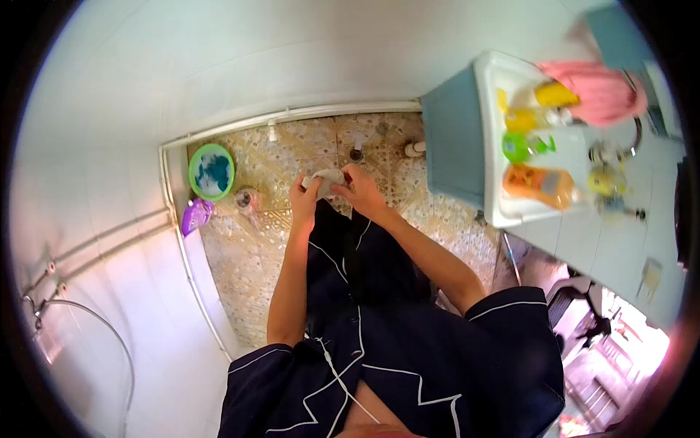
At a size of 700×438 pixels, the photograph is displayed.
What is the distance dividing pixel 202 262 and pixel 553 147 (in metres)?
1.794

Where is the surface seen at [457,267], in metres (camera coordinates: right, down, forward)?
(0.193, 0.095, 0.363)

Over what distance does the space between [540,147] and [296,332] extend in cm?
67.8

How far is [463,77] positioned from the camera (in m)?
0.517

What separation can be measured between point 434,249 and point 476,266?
1.341 metres

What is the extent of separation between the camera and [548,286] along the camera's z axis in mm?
1443

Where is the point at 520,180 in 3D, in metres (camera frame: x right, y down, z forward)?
(0.425, -0.085, 0.438)

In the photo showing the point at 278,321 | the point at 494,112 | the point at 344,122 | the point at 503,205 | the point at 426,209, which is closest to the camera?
the point at 278,321

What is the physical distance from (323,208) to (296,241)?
0.385 meters

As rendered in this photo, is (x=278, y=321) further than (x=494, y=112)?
No

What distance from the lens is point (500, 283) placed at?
1.430 meters

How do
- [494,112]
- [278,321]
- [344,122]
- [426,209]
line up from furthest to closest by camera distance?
[426,209], [344,122], [494,112], [278,321]

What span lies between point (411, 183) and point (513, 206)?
860 millimetres

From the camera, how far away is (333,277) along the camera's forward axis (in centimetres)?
50.7

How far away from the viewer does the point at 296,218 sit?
449 mm

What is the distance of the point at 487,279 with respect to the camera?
146.7 centimetres

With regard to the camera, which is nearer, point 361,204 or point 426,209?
point 361,204

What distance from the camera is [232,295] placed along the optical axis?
1411 millimetres

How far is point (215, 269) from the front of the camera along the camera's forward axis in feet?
4.467

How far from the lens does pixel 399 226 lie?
1.452 ft

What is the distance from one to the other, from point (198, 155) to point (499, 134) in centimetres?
146.0

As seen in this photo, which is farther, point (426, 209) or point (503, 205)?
point (426, 209)

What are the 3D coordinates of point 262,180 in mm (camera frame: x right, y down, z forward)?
(-539, -206, 1275)
